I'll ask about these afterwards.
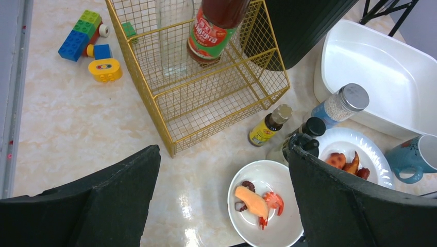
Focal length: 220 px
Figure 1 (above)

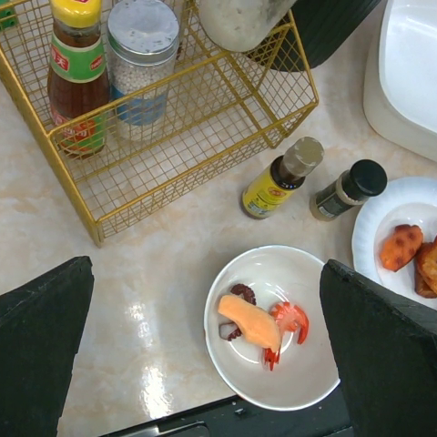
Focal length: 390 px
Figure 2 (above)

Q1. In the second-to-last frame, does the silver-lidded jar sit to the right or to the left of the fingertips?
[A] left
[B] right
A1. B

